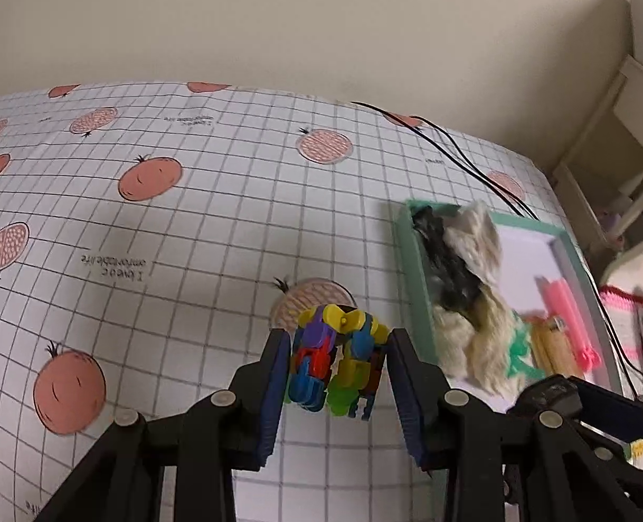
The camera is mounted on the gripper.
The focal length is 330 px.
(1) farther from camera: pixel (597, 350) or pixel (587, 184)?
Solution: pixel (587, 184)
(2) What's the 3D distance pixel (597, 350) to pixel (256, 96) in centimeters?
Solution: 53.1 cm
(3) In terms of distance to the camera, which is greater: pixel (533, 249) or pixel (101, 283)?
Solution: pixel (533, 249)
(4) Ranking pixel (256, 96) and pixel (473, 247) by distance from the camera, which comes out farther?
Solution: pixel (256, 96)
